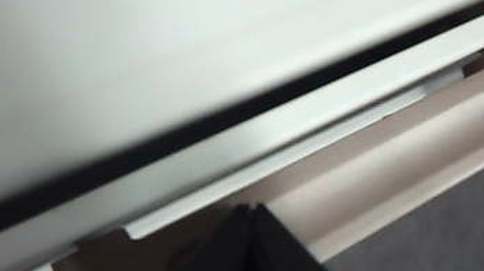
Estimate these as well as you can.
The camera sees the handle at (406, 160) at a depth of 6 in.
